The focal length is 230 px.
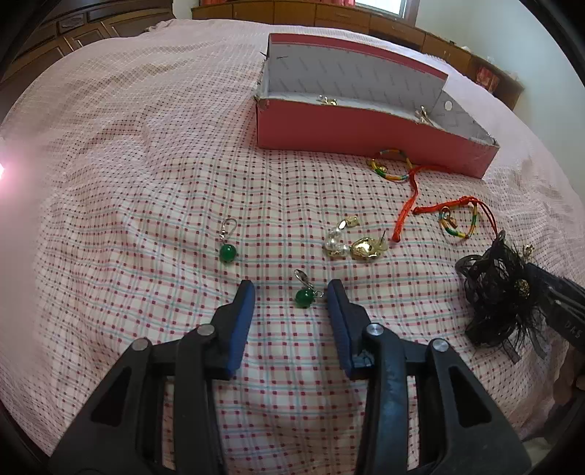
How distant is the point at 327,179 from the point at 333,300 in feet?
0.305

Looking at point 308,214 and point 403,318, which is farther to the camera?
point 308,214

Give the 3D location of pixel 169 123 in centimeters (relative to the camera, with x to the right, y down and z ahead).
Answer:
(-13.2, -12.5, 20.4)

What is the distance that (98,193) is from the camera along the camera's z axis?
13.9 centimetres

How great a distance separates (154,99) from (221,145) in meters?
0.186

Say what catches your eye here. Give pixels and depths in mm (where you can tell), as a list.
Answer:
- black lace hair clip (497, 292)
- open red box (366, 132): 179 mm
- green bead earring (304, 296): 121 mm
- checked bedspread (146, 183): 149 mm

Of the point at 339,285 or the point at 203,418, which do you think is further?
the point at 339,285

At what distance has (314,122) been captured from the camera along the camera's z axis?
17.2cm

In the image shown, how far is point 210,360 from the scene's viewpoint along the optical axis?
68 millimetres

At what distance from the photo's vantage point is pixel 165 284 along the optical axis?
0.114 meters

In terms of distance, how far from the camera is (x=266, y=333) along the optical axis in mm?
111

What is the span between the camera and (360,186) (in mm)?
160

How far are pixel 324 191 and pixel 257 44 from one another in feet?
1.952

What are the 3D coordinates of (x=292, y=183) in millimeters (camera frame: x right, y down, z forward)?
(3, -38, 160)

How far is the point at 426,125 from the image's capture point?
0.541 ft

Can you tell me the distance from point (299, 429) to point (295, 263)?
94mm

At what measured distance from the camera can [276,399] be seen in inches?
3.51

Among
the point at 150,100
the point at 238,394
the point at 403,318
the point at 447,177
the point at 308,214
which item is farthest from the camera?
the point at 150,100
